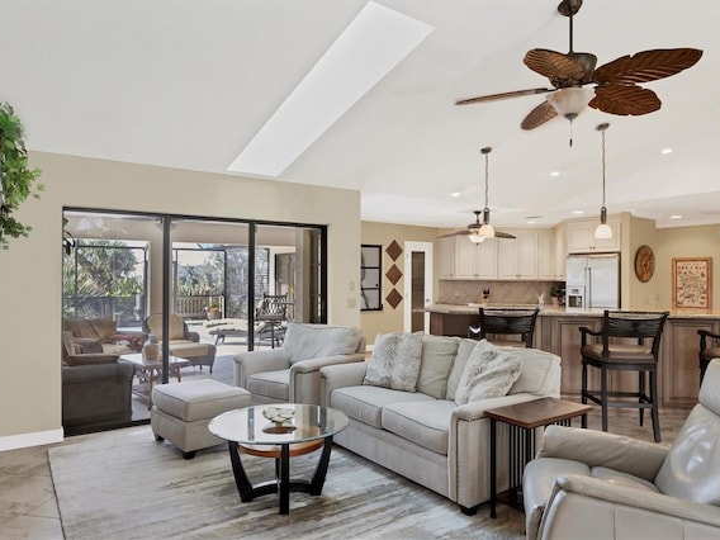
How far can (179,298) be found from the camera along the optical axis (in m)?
5.02

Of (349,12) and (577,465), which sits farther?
(349,12)

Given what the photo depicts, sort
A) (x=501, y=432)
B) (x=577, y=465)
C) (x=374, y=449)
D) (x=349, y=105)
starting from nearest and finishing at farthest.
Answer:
1. (x=577, y=465)
2. (x=501, y=432)
3. (x=374, y=449)
4. (x=349, y=105)

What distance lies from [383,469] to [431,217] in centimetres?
548

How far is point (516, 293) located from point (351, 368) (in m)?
6.23

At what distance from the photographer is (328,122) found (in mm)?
4425

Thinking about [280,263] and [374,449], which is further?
[280,263]

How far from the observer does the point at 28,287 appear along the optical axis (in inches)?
163

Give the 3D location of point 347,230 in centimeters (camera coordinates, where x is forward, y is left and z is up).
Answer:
(597, 14, 46)

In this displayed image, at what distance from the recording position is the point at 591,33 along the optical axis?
11.9 feet

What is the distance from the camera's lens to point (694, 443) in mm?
2065

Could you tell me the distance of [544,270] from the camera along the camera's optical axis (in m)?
9.14

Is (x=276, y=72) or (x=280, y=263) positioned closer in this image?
(x=276, y=72)

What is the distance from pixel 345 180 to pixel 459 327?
2219mm

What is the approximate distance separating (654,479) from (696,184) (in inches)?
194

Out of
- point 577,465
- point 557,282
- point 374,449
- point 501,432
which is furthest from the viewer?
point 557,282

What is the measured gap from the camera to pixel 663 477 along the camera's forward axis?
2138 millimetres

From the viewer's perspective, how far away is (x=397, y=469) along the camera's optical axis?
10.9 feet

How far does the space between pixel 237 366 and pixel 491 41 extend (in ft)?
11.4

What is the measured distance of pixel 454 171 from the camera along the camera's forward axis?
5.88 m

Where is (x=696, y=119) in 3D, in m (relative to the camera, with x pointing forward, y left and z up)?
(5.10, -3.37, 1.50)

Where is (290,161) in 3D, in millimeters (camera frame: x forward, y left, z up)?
(5034, 676, 1062)

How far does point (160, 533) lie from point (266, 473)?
922 mm
